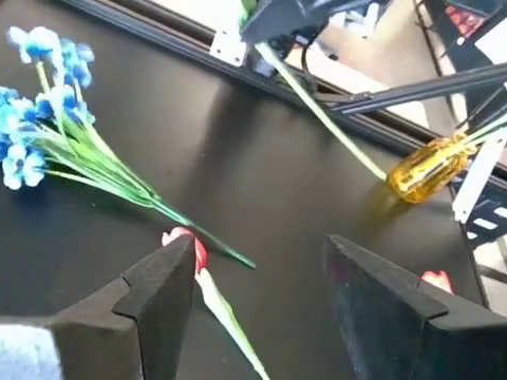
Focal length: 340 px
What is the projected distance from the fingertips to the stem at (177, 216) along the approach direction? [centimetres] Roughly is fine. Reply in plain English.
23 cm forward.

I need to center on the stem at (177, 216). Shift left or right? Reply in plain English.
The stem at (177, 216)? left.

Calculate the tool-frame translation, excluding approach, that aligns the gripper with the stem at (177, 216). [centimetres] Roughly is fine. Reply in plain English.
Shift 7 cm left and 9 cm down.

